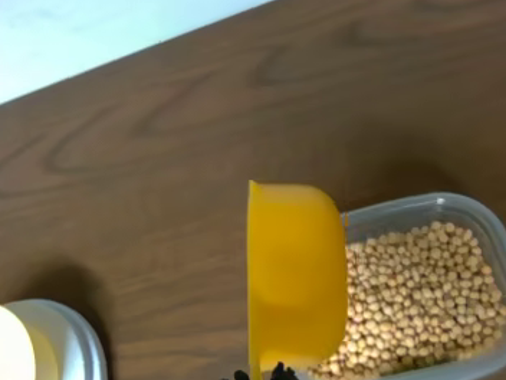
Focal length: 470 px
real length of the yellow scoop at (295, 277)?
~4.7 cm

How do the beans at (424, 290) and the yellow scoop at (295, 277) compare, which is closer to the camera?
the yellow scoop

